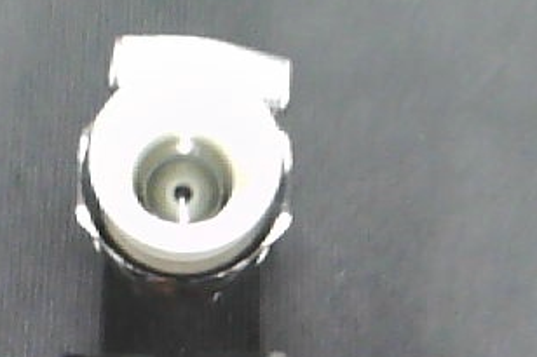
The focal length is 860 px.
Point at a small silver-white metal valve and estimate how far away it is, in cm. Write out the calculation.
Location: (185, 152)
Edge pixels: (179, 278), (193, 36)
Span in pixels = sqrt((193 - 179)^2 + (278 - 36)^2) = 242 px
True span: about 5.8 cm
Depth = focal length * true span / span in pixels = 860 * 5.8 / 242 = 20.6 cm
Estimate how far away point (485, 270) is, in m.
0.280
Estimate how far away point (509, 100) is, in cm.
29.4
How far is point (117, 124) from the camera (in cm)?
19.7
